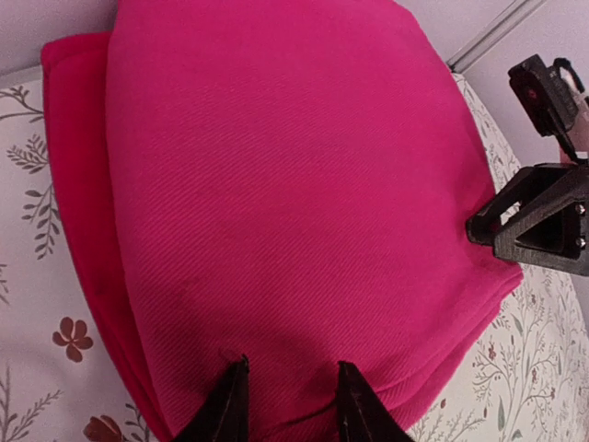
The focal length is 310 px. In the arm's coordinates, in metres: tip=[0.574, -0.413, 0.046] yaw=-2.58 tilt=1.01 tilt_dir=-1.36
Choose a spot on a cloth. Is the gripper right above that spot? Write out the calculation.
Cloth: at (297, 163)
Spot straight below the gripper: (287, 375)
Offset right in the image ≈ -0.002 m
Offset up in the image ≈ 0.076 m
Image right, in the arm's axes = (cos(yaw), sin(yaw)) = (cos(-2.58), sin(-2.58)) = (-0.846, -0.533)
Image up, in the arm's axes = (-sin(yaw), cos(yaw)) = (0.533, -0.846)
Move = offset right · image right + offset up · image up = -0.002 · (-0.846, -0.533) + 0.076 · (0.533, -0.846) = (0.042, -0.063) m
Target = tip + move = (0.574, -0.413) + (0.042, -0.063) = (0.616, -0.476) m
Distance to move = √(0.042² + (-0.063)²) = 0.076 m
Lined up (within 0.02 m)? 0.076 ≥ 0.02, so no
